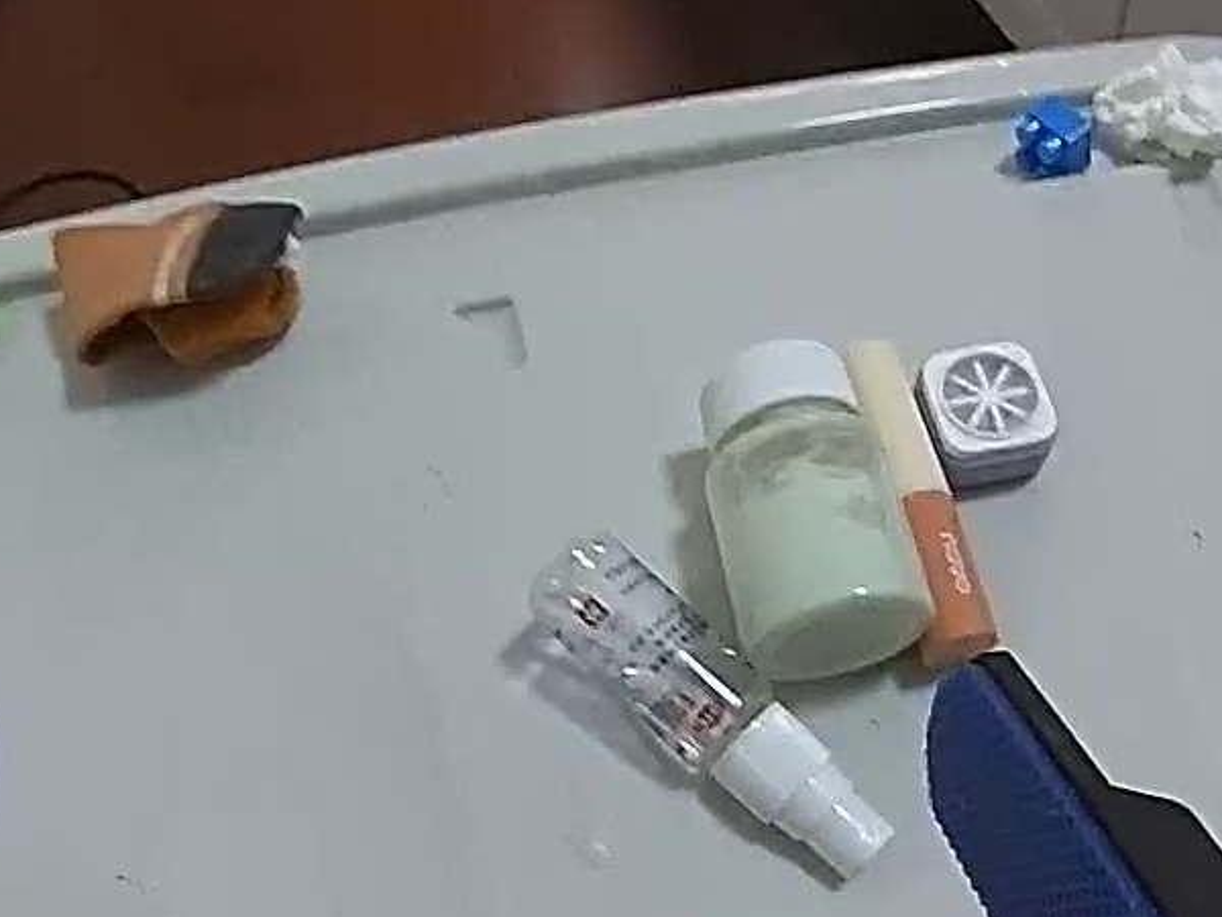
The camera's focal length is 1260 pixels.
**To line the spray bottle located at 699,704 up vertically with the orange tube in the picture, must the spray bottle located at 699,704 slide to the left?**
no

**Using column numbers that increase to the right, is the column of the orange tube the smaller number compared with the spray bottle located at 699,704?**
no

**Stitching this image onto the left end of a panorama, would the pale green jar sit nearer the stitch line than the far edge?**
yes

